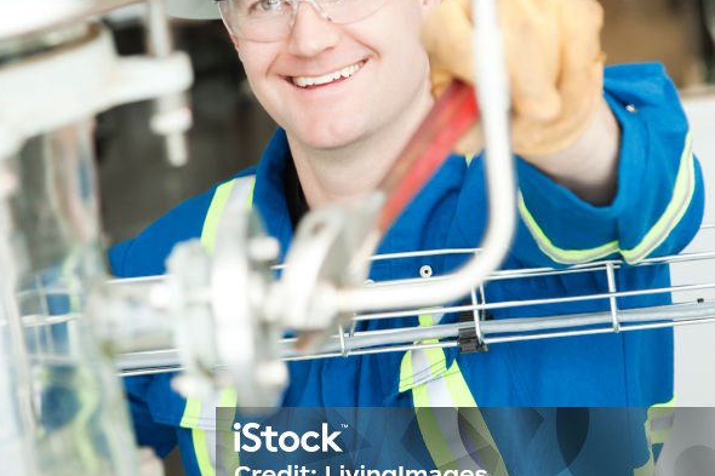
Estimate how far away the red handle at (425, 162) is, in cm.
139.4
